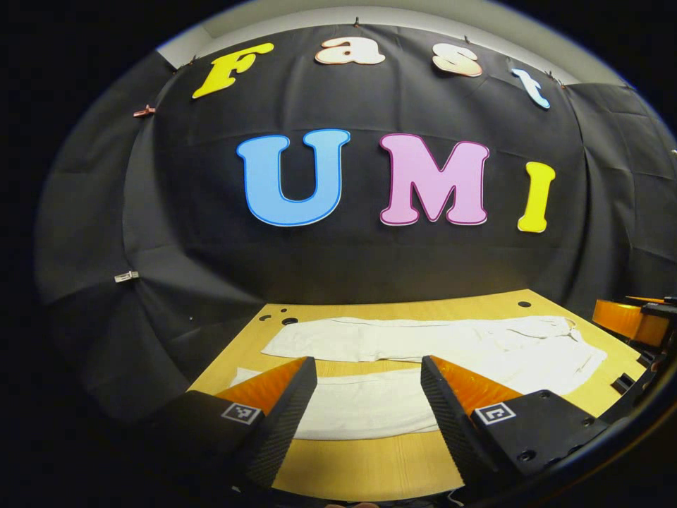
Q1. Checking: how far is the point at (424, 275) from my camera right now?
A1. Measured from the camera, the point at (424, 275) is 0.689 meters away.

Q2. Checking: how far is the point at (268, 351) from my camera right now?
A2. Measured from the camera, the point at (268, 351) is 0.518 meters away.

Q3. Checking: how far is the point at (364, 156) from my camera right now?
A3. Measured from the camera, the point at (364, 156) is 0.561 meters away.

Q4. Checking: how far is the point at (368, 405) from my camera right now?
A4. Measured from the camera, the point at (368, 405) is 0.322 meters away.

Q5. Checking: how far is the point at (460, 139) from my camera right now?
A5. Measured from the camera, the point at (460, 139) is 0.515 meters away.

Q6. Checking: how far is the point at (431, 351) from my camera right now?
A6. Measured from the camera, the point at (431, 351) is 0.461 meters away.

